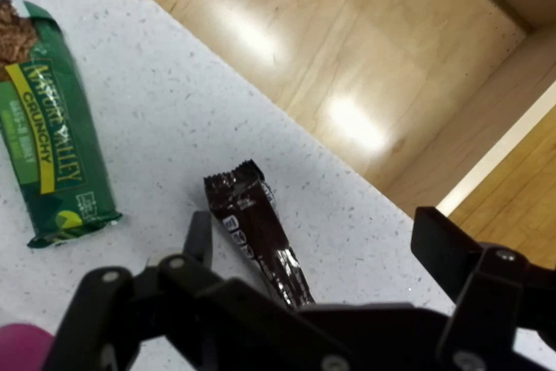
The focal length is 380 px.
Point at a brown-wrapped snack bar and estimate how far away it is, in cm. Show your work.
Position in the image: (260, 230)
Edges: (228, 171), (281, 299)
Size in the image = sqrt((281 - 228)^2 + (299 - 171)^2) = 139 px
Actual size ≈ 7.2 cm
Depth = focal length * actual size / size in the image = 380 * 7.2 / 139 = 19.7 cm
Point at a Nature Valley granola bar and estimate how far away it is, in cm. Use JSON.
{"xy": [48, 129], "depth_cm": 18.9}
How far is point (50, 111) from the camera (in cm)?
18.8
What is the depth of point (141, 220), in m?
0.221
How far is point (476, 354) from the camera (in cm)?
7.0
